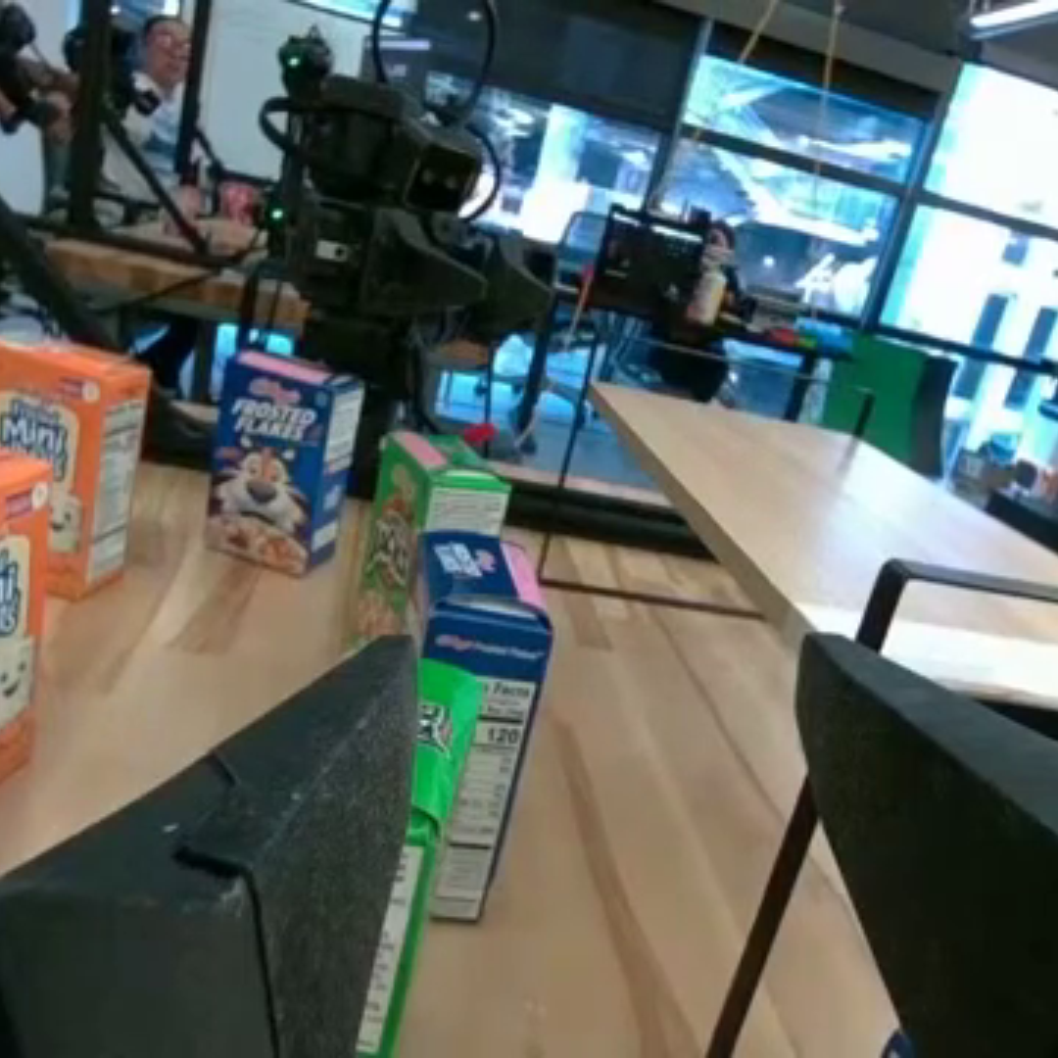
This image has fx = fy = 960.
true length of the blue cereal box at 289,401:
12.6 centimeters
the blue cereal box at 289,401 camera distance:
55.9 centimeters
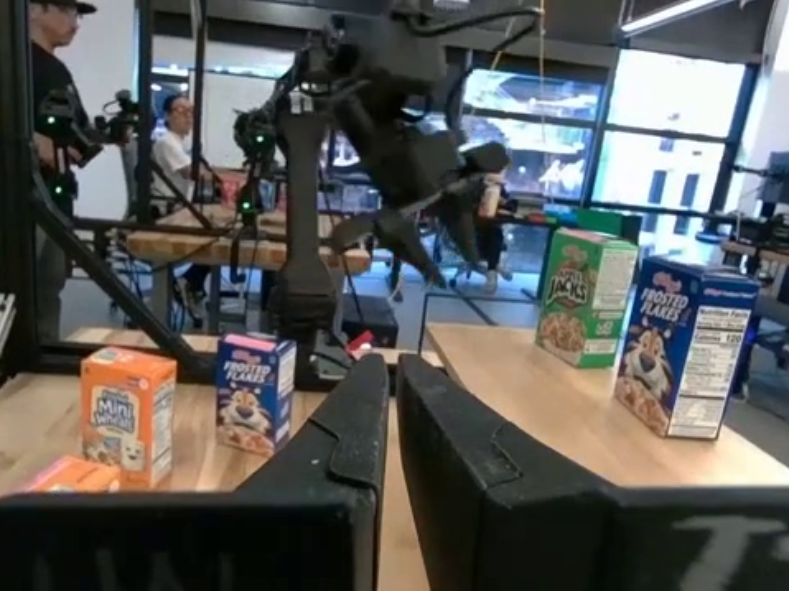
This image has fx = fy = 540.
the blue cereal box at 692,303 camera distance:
36.2 centimeters
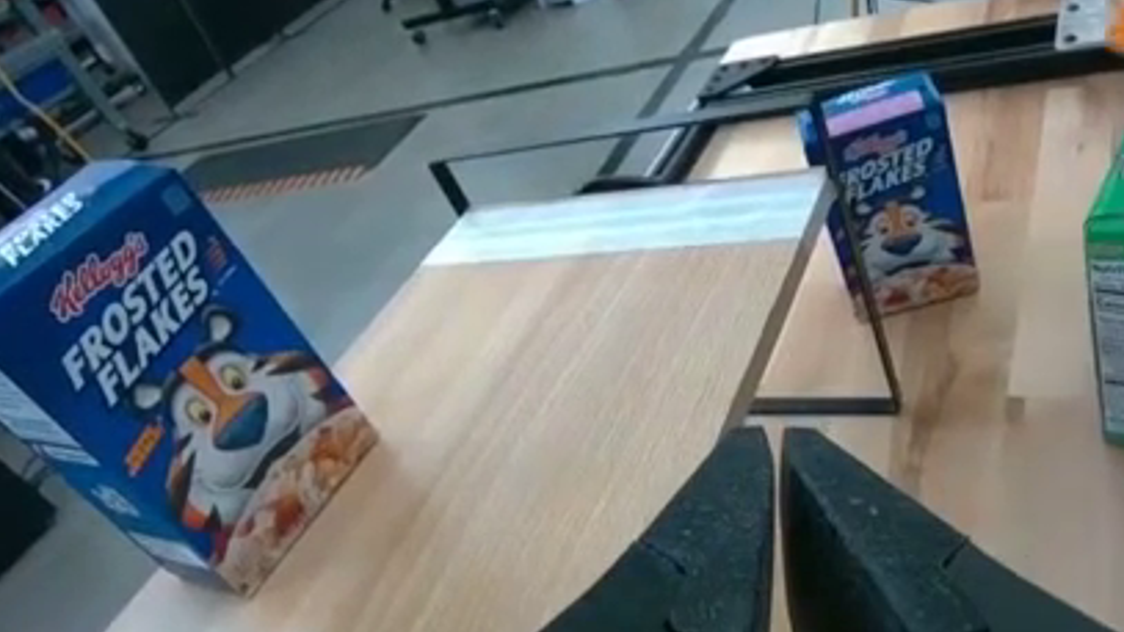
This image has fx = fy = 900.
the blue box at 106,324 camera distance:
24.7 centimeters
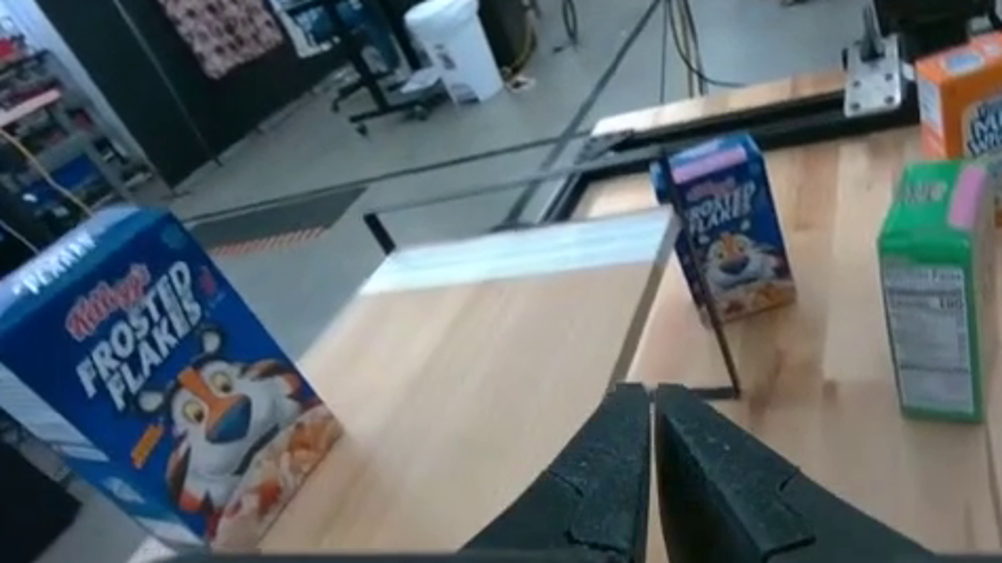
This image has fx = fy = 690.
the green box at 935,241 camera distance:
30.9 centimeters
